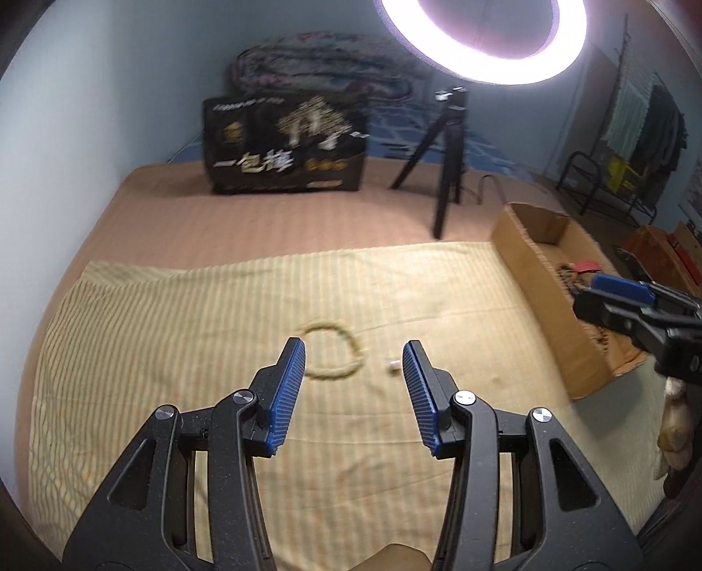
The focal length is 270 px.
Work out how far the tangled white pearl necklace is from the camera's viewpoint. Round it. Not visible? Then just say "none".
none
Locate the small white bead with one point. Not visible? Then just say "none".
(392, 363)
